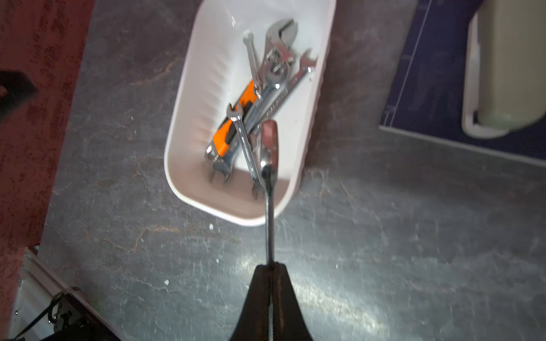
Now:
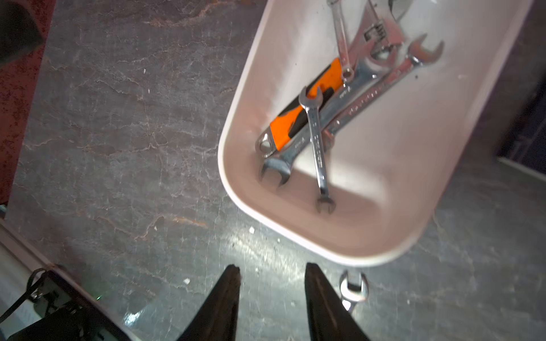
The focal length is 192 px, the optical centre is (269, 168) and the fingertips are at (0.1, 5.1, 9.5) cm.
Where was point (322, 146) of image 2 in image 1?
[248, 146]
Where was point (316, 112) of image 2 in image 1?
[240, 121]
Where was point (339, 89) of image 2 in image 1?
[255, 101]
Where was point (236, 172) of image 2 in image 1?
[185, 178]
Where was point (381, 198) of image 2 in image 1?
[295, 177]
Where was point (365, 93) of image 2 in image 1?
[276, 100]
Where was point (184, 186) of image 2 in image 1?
[161, 200]
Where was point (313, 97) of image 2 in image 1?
[236, 110]
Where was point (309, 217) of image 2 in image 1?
[250, 204]
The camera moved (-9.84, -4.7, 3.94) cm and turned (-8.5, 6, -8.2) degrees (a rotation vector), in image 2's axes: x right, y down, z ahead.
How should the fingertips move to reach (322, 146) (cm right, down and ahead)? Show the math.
In image 1: (248, 146)
Lens distortion: small
Without the rotation = (248, 146) rotated by (8.5, -6, 8.2) degrees = (232, 111)
Shift in x = 232 - 322 = -90 px
Pixels from centre = 232 - 269 = -37 px
Depth = (focal length × move right - pixels from centre × move ahead) / shift = (192 × (-9.84) - (-37) × 3.94) / (-90) = (-1889.28 - (-145.78)) / (-90) = -1743.5 / (-90) = 19.4 cm
Right of the camera ≈ 5.3 cm
Down from the camera ≈ -2.0 cm
Offset = (right, down, depth) - fingertips = (5.3, -2.0, 19.4) - (0.1, 5.1, 9.5) = (5.2, -7.1, 9.9) cm
Would closing now pinch that exact spot? no
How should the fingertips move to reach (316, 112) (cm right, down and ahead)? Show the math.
In image 1: (240, 121)
Lens distortion: small
Without the rotation = (240, 121) rotated by (8.5, -6, 8.2) degrees = (227, 83)
Shift in x = 227 - 316 = -89 px
Pixels from centre = 227 - 269 = -42 px
Depth = (focal length × move right - pixels from centre × move ahead) / shift = (192 × (-9.84) - (-42) × 3.94) / (-89) = (-1889.28 - (-165.48)) / (-89) = -1723.8 / (-89) = 19.4 cm
Right of the camera ≈ 4.8 cm
Down from the camera ≈ -5.2 cm
Offset = (right, down, depth) - fingertips = (4.8, -5.2, 19.4) - (0.1, 5.1, 9.5) = (4.7, -10.3, 9.9) cm
Would closing now pinch that exact spot? no
